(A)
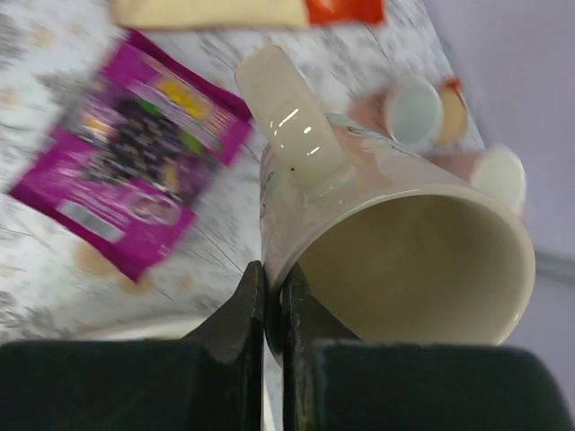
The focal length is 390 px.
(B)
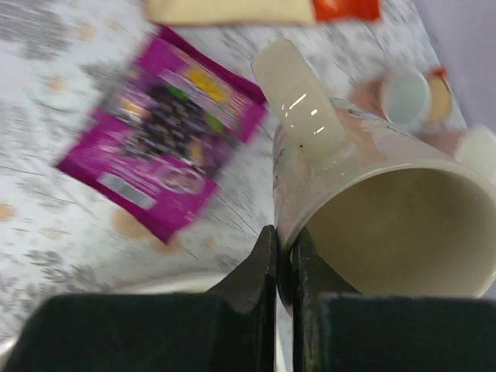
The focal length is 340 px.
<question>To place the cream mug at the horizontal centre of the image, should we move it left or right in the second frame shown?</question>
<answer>Left</answer>
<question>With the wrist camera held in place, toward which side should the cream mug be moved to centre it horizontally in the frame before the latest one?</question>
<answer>Left</answer>
